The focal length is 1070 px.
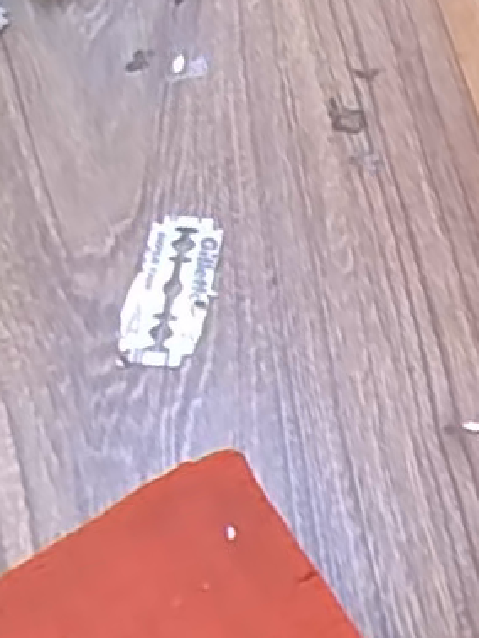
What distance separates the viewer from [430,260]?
0.261 m

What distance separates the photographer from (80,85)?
30.7 cm

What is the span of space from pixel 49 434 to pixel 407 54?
0.465 feet

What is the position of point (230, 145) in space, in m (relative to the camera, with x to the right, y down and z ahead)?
(-0.002, -0.047, 0.289)

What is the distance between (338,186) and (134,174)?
0.055 metres

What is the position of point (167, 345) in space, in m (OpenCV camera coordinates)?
(-0.017, 0.006, 0.260)

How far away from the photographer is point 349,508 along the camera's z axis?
233 mm

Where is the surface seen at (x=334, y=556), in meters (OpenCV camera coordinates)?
(0.021, 0.050, 0.228)

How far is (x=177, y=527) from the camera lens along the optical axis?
0.630ft

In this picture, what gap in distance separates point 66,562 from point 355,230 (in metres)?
0.117

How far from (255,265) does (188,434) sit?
1.86 inches

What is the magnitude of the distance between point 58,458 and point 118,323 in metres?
0.036

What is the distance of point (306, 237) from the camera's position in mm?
269

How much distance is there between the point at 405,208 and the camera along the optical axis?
270 mm

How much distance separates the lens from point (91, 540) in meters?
0.193

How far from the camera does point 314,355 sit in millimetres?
253

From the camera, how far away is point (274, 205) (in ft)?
0.904

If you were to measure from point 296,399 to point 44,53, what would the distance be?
0.137 m
